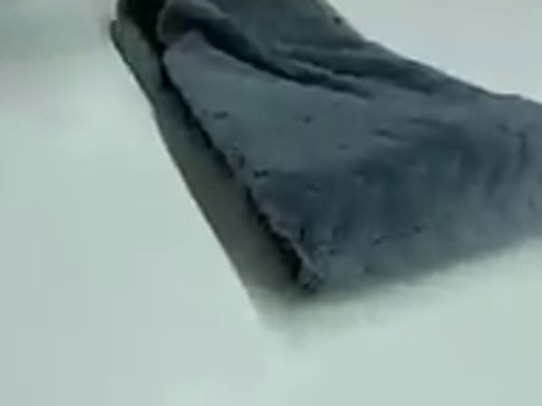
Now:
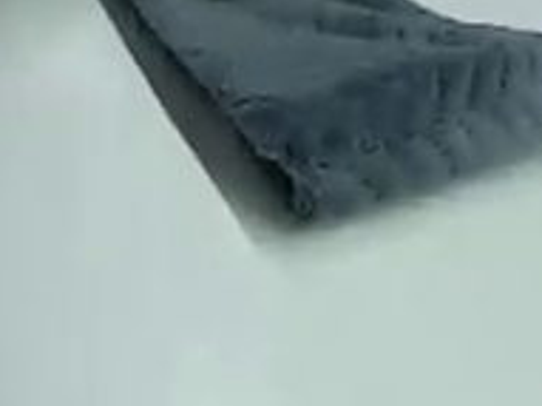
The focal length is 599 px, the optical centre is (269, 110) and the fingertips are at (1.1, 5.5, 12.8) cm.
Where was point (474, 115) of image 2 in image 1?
[480, 194]
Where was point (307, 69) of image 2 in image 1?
[326, 143]
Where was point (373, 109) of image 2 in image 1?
[388, 188]
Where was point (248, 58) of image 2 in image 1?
[268, 126]
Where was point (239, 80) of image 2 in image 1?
[259, 149]
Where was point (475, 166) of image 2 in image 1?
[480, 242]
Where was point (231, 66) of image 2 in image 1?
[251, 133]
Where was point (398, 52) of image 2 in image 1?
[412, 126]
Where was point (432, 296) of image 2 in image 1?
[433, 371]
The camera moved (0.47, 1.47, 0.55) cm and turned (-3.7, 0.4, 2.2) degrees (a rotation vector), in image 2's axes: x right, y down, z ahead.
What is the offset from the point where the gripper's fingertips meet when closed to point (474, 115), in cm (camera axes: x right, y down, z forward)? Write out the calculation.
Match in image 1: (480, 194)
Lens distortion: too large to triangulate
Estimated depth ≈ 25.7 cm
Right of the camera ≈ 9.1 cm
Down from the camera ≈ 0.2 cm
From the fingertips = (right, down, depth) - fingertips = (9.1, 0.2, 25.7) - (1.1, 5.5, 12.8) = (8.0, -5.3, 12.9) cm
Would the fingertips close on that exact spot? no
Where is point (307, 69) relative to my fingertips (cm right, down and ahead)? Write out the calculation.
Match in image 1: (326, 143)
Lens distortion: small
Corrected for the turn = (326, 143) rotated by (3.7, -0.4, -2.2) degrees = (322, 102)
Shift in y = 102 - 69 = 33 px
Pixels from centre = 102 - 110 = -8 px
Depth = (focal length * move down - pixels from centre * move ahead) / shift = (599 * 1.47 - (-8) * 0.55) / 33 = (880.53 - (-4.4)) / 33 = 884.93 / 33 = 26.8 cm
Right of the camera = (x - centre x) * depth / focal length = (307 - 269) * 26.8 / 599 = 1.7 cm
Down from the camera = (y - centre y) * depth / focal length = (69 - 110) * 26.8 / 599 = -1.8 cm
From the fingertips = (right, down, depth) - fingertips = (1.7, -1.8, 26.8) - (1.1, 5.5, 12.8) = (0.6, -7.3, 14.0) cm
Would the fingertips close on that exact spot? no
